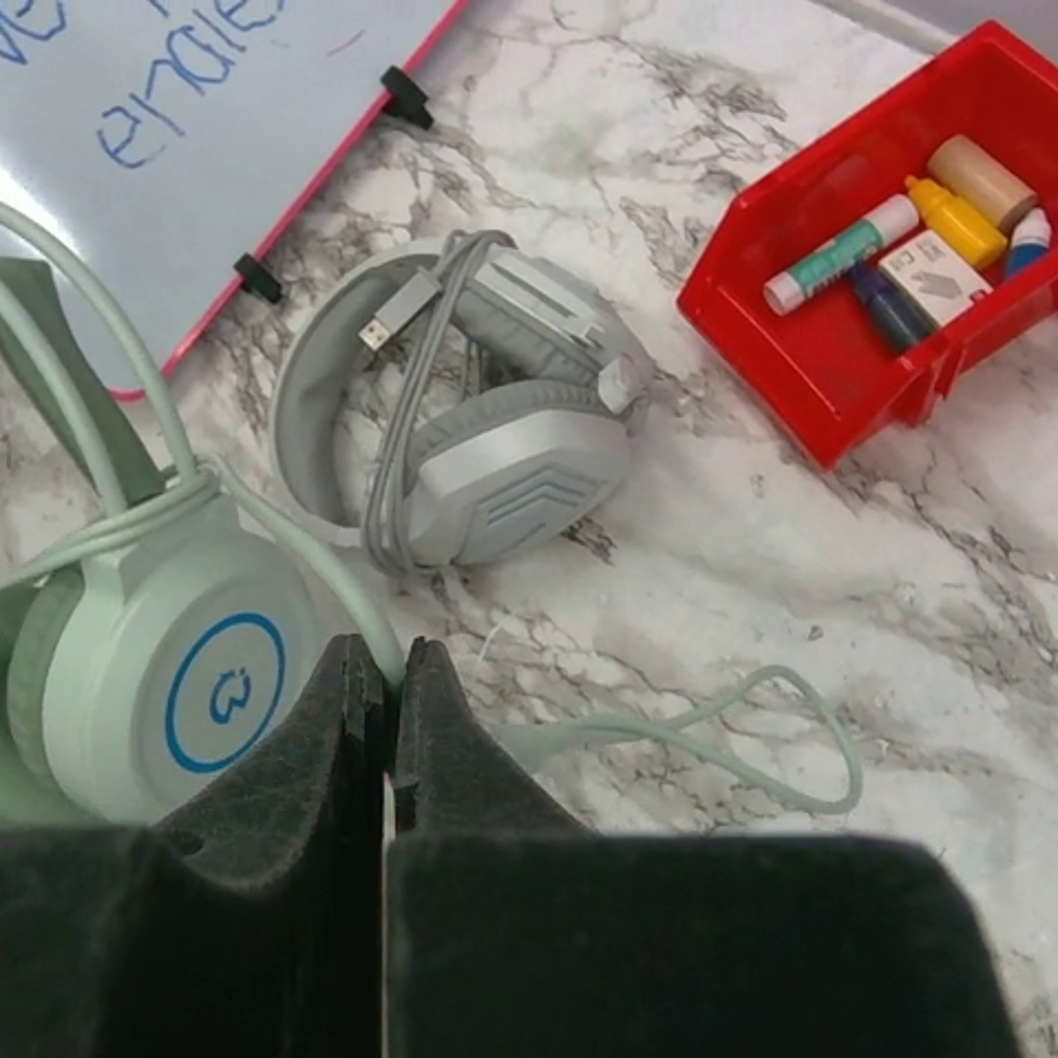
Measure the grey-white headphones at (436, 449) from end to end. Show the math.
Real size ≈ 16.4 cm
Endpoints: (374, 558), (545, 261)
Size in the image = sqrt((545 - 374)^2 + (558 - 261)^2) = 343 px
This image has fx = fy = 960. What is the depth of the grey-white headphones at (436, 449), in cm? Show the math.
Depth = focal length * real size / size in the image = 960 * 16.4 / 343 = 45.9 cm
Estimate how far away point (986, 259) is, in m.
0.467
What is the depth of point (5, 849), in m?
0.034
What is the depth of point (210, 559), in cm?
27.5
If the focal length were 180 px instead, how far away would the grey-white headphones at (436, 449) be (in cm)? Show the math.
Depth = focal length * real size / size in the image = 180 * 16.4 / 343 = 8.6 cm
